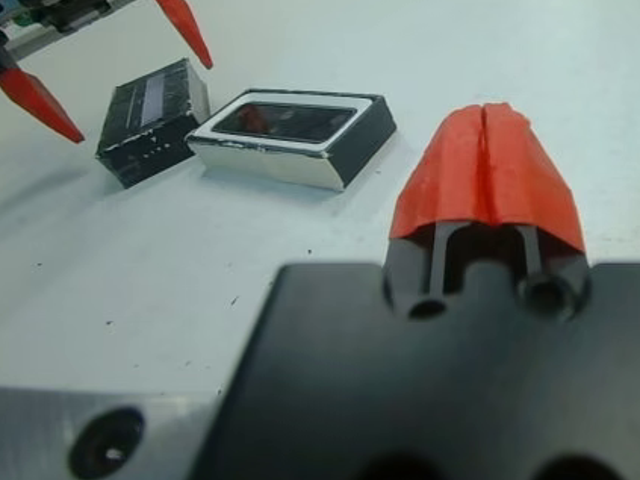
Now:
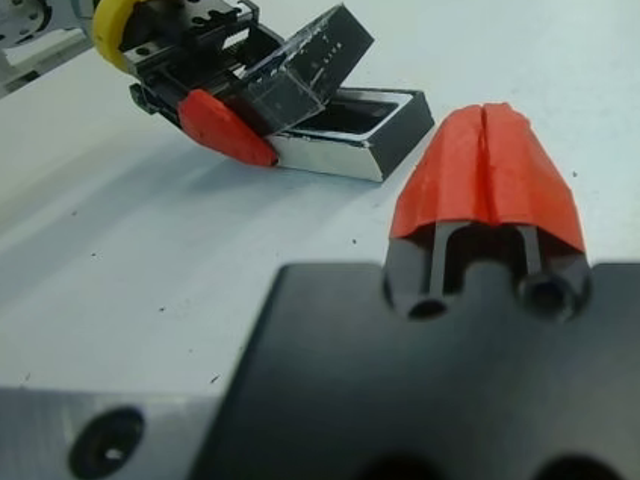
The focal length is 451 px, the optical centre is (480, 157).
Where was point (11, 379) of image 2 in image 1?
out of view
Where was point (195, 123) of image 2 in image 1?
moved
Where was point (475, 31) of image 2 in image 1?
[445, 33]
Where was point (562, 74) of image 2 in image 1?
[529, 80]
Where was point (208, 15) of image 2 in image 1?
moved
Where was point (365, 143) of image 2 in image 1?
[323, 153]
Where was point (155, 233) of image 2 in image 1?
[103, 243]
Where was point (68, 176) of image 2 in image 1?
[16, 181]
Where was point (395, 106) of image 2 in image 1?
[354, 112]
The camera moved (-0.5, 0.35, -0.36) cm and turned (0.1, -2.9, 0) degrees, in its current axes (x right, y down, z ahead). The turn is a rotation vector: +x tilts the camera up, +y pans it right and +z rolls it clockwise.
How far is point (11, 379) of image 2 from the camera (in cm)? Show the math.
Match in image 1: out of view, so can't triangulate
Depth ≈ 17.2 cm
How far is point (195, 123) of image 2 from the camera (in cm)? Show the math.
Match in image 1: it moved, so can't triangulate
Depth ≈ 22.6 cm
